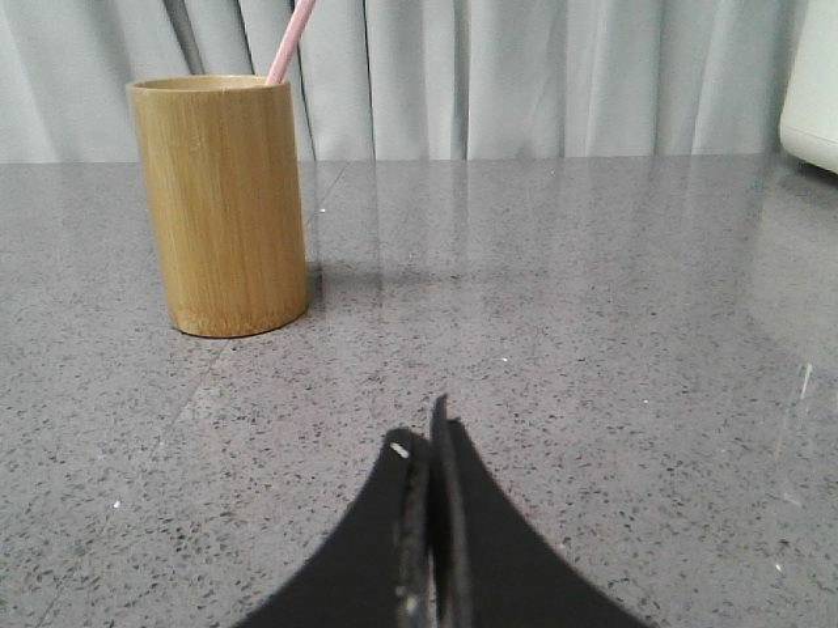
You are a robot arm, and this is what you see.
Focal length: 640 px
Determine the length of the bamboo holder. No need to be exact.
About 15 cm.
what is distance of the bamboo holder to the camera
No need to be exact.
About 32 cm.
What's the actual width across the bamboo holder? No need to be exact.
About 8 cm.
